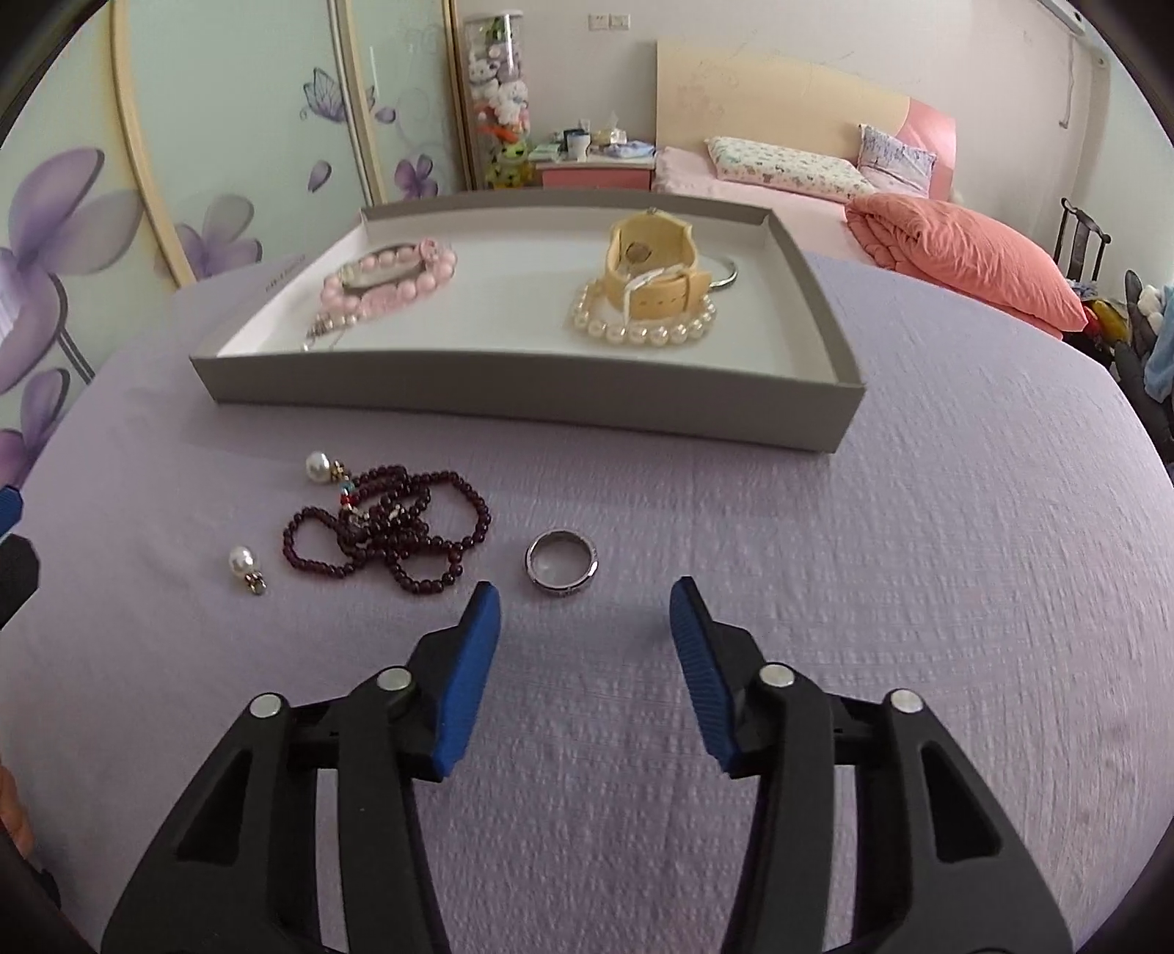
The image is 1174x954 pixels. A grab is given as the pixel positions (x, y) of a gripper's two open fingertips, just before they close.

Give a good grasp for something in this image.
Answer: [[318, 504], [339, 444]]

